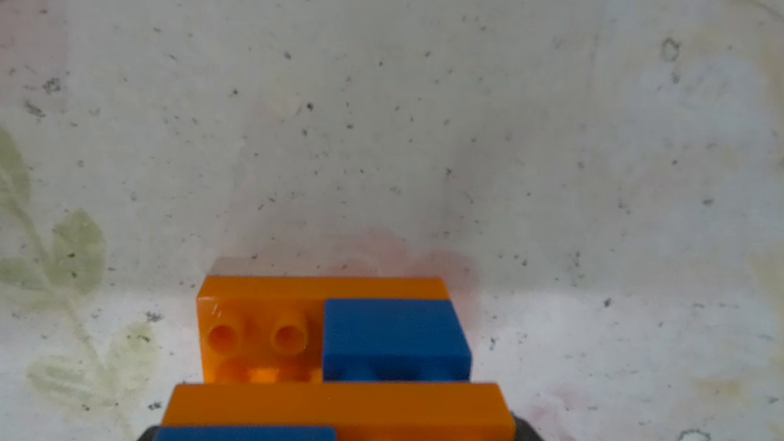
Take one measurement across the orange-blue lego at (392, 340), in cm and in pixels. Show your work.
Real size: about 3.1 cm
Opposite edges: (323, 340), (466, 340)
Size in pixels = 466 - 323 = 143 px
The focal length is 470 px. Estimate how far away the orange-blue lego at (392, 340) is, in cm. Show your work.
Distance = focal length * real size / size in pixels = 470 * 3.1 / 143 = 10.2 cm
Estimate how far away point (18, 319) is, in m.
0.129
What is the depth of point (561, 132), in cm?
11.2
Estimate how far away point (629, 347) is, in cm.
13.1
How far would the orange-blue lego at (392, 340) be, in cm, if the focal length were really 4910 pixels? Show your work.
Distance = focal length * real size / size in pixels = 4910 * 3.1 / 143 = 106.4 cm
